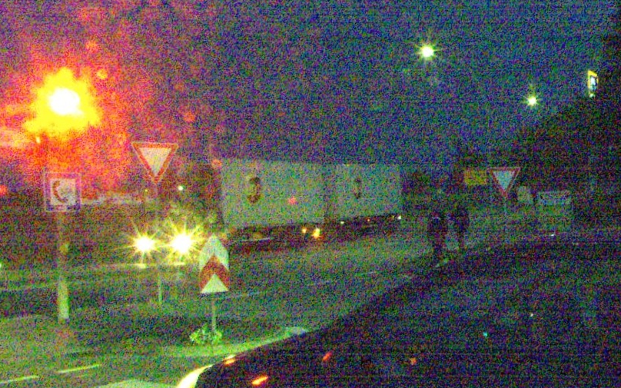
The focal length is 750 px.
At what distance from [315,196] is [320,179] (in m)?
0.98

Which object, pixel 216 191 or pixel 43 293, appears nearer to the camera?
pixel 43 293

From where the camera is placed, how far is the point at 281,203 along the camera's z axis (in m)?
35.4

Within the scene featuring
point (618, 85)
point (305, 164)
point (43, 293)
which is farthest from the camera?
point (305, 164)

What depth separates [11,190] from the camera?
12.6 m

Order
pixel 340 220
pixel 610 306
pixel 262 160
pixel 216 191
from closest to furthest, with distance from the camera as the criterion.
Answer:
pixel 610 306, pixel 216 191, pixel 262 160, pixel 340 220

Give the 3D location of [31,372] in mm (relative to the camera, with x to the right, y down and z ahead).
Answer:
(-2856, 1807, 8477)

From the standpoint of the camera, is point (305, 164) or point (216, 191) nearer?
point (216, 191)

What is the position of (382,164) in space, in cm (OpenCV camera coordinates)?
(431, -169, 4414)

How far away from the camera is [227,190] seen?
32393 mm

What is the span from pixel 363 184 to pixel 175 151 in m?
27.8

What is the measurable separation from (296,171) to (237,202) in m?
4.60

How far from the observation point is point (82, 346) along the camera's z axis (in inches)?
404

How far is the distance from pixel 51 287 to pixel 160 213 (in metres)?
11.8

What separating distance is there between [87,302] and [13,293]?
10.5ft

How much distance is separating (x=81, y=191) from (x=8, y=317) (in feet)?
8.25

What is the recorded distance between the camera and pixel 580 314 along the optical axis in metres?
2.60

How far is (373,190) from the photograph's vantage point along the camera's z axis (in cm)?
4274

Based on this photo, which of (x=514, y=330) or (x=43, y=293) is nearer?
(x=514, y=330)

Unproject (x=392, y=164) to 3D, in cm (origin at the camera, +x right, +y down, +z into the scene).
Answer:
(499, -173, 4526)

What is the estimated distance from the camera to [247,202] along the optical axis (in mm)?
33350

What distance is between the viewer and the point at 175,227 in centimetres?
3068

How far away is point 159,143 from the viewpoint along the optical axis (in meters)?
14.4
